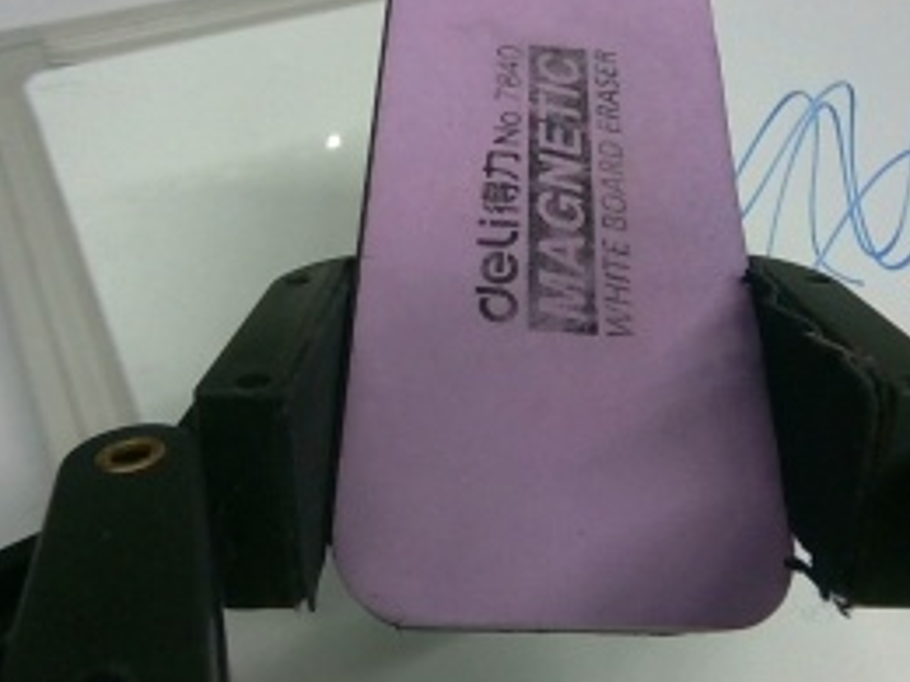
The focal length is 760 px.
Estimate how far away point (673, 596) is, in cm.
7.9
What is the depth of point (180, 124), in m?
0.204
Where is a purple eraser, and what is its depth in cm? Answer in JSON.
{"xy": [561, 505], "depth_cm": 8.0}
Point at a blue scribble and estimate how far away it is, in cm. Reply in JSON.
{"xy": [880, 208], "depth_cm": 22.5}
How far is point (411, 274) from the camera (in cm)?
8.6
